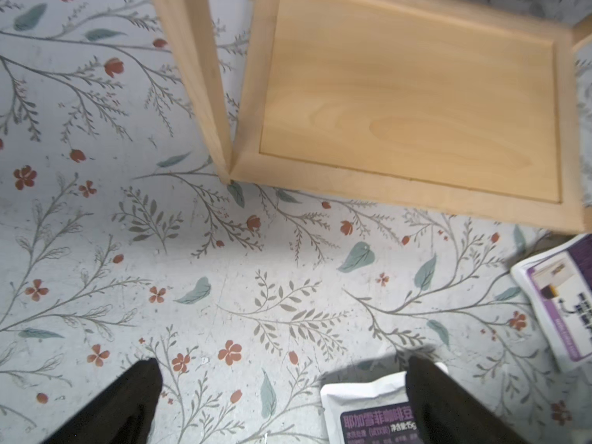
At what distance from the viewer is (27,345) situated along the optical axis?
0.557 ft

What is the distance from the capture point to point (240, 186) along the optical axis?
210 mm

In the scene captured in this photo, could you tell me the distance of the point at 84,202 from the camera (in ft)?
0.618

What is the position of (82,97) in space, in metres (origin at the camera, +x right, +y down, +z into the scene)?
(-0.171, -0.093, 0.198)

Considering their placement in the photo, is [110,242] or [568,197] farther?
[568,197]

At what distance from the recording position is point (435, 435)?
0.083 m

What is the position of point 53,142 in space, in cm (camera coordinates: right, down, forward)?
(-18.7, -5.8, 19.0)

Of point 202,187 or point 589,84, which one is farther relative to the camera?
point 589,84

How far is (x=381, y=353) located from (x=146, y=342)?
17.9 cm

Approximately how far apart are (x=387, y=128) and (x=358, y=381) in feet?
0.614

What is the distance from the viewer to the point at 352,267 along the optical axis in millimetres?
217

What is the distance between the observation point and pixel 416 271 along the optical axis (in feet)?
0.743

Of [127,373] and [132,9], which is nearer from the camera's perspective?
[127,373]

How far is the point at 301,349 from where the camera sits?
0.201 meters

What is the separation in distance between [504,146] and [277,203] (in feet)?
0.641

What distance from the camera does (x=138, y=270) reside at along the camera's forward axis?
0.189 m

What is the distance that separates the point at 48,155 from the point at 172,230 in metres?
0.108

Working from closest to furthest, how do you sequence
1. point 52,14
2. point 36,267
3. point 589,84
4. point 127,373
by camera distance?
point 127,373
point 36,267
point 52,14
point 589,84

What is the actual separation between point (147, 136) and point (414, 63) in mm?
227

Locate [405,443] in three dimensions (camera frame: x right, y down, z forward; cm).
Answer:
(8.3, 15.9, 20.5)

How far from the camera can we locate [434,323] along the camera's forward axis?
223 mm

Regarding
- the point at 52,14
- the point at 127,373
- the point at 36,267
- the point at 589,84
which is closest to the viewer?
the point at 127,373

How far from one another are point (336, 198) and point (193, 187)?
117 mm
